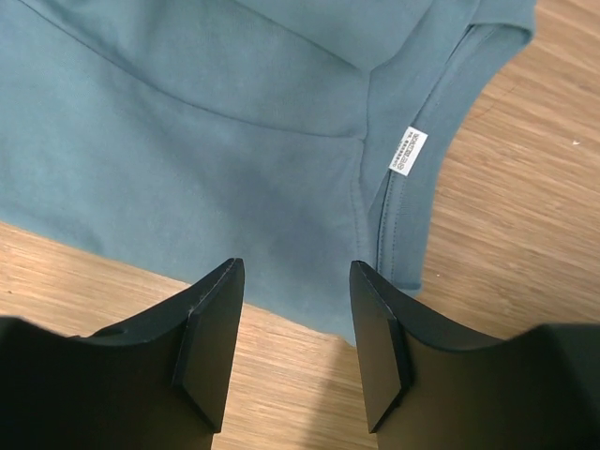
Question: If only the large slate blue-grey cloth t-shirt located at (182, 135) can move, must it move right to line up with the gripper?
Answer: Yes.

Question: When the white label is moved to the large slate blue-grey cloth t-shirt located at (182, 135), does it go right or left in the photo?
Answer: Left.

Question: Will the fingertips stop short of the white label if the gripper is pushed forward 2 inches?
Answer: Yes.

